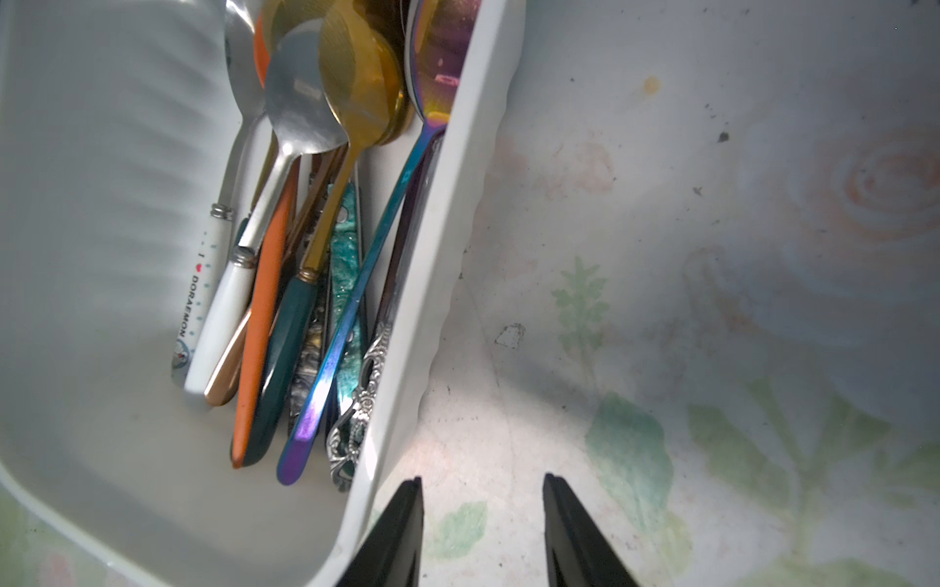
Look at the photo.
Lining the jaws up with the white storage box at (119, 115) requires a translation of 13.6cm to the left and 9.1cm up.
The approach-axis offset between the TCP and the white storage box at (119, 115) is 7.9cm.
